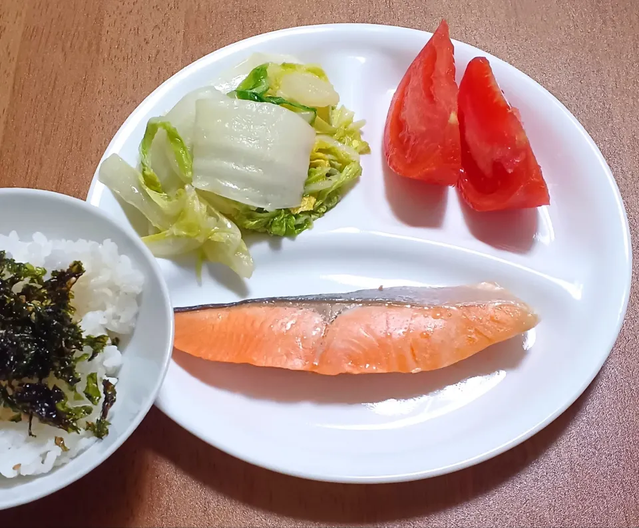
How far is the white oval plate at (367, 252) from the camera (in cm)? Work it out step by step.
Edge pixels: (158, 262), (630, 262)
Actual size ≈ 22.3 cm
Apparent size = 630 − 158 = 472 px
Focal length ≈ 630 px
Depth = focal length × actual size / apparent size = 630 × 22.3 / 472 = 29.8 cm
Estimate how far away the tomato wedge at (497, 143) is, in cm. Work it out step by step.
Edge pixels: (473, 57), (533, 207)
Actual size ≈ 7.7 cm
Apparent size = √((533 − 473)² + (207 − 57)²) = 162 px
Depth = focal length × actual size / apparent size = 630 × 7.7 / 162 = 29.9 cm
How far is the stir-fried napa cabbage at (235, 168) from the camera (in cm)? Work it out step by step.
Edge pixels: (143, 240), (339, 95)
Actual size ≈ 11.2 cm
Apparent size = √((339 − 143)² + (240 − 95)²) = 244 px
Depth = focal length × actual size / apparent size = 630 × 11.2 / 244 = 28.9 cm
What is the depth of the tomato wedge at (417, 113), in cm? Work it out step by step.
Edge pixels: (443, 20), (442, 185)
Actual size ≈ 7.9 cm
Apparent size = √((443 − 442)² + (185 − 20)²) = 165 px
Depth = focal length × actual size / apparent size = 630 × 7.9 / 165 = 30.2 cm
